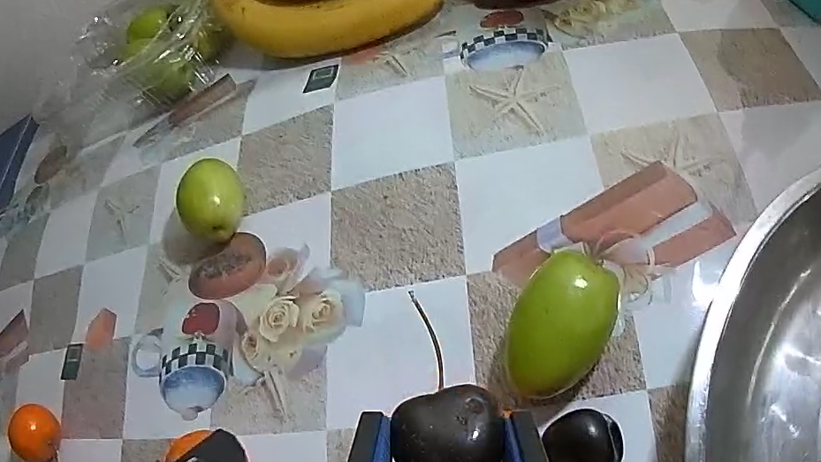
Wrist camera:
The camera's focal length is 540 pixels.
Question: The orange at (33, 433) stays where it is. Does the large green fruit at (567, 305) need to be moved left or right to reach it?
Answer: left

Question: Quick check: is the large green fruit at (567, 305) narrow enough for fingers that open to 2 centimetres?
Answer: no

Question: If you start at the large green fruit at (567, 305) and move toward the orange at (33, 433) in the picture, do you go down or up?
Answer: down

